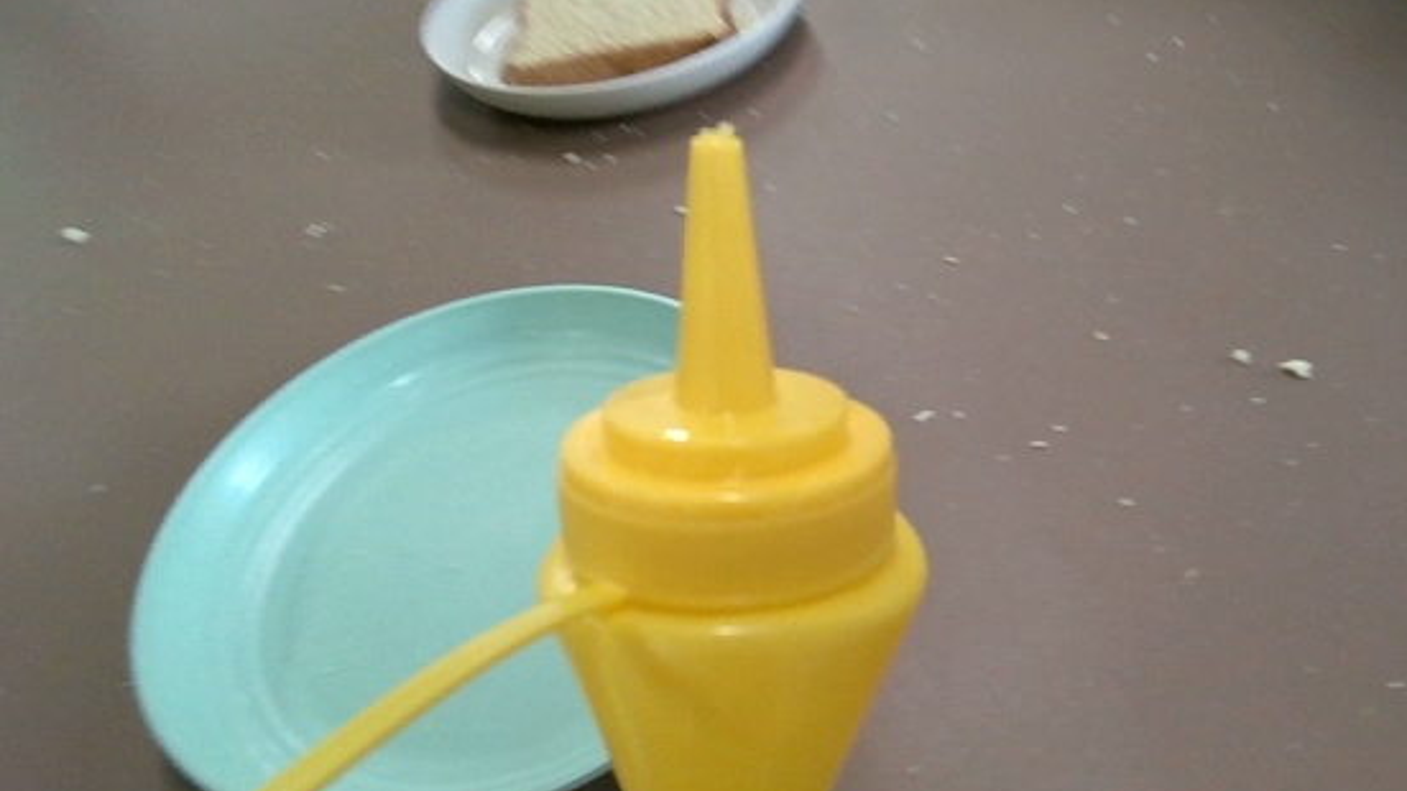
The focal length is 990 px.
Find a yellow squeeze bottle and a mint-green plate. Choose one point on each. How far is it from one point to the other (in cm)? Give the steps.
Yellow squeeze bottle: at (729, 483), depth ≈ 9.8 cm
Mint-green plate: at (371, 521), depth ≈ 32.1 cm
Gap in the image plane ≈ 13.8 cm
Depth gap = 32.1 - 9.8 = 22.3 cm
Straight-line distance = √(gap in the image plane² + depth gap²) = √(13.8² + 22.3²) = 26.2 cm
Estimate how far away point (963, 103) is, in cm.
44.5
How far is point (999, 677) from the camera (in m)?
0.265
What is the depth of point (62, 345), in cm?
40.9
